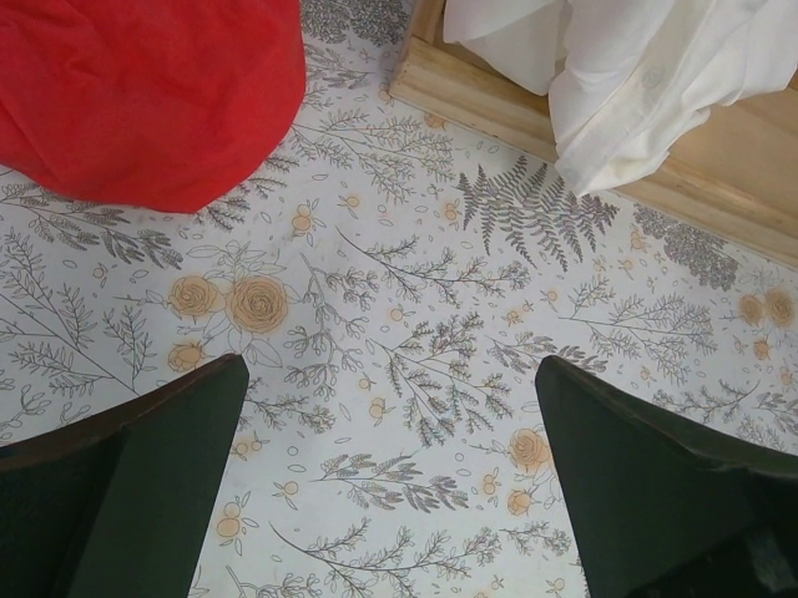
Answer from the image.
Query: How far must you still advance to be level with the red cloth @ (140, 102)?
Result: In the gripper's forward direction, the gap from the tips to the red cloth @ (140, 102) measures 19.7 centimeters.
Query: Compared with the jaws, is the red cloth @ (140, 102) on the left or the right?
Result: To reach the red cloth @ (140, 102), the hand has to go left.
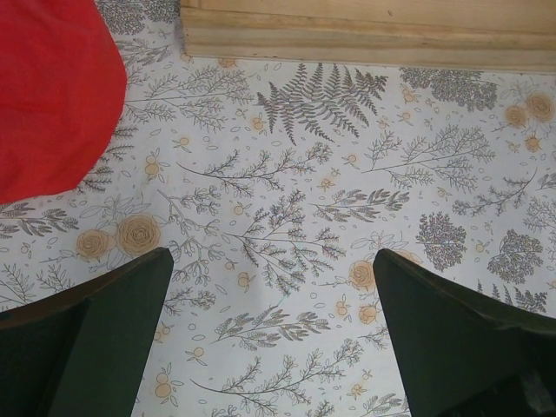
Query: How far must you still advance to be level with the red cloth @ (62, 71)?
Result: In the gripper's forward direction, the gap from the tips to the red cloth @ (62, 71) measures 21.3 centimeters.
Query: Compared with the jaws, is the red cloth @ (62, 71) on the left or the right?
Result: To reach the red cloth @ (62, 71), the hand has to go left.
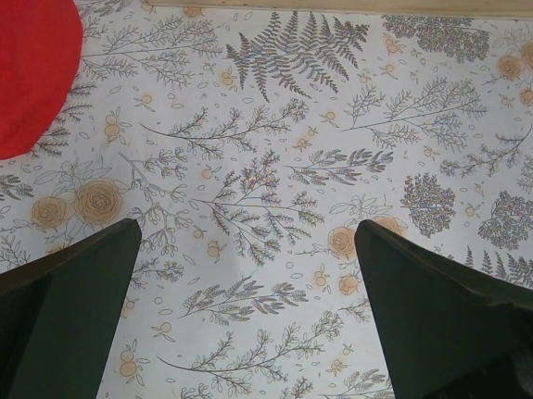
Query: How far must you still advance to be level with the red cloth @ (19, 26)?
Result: In the gripper's forward direction, the gap from the tips to the red cloth @ (19, 26) measures 20.6 centimeters.
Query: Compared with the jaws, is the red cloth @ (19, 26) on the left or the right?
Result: To reach the red cloth @ (19, 26), the hand has to go left.
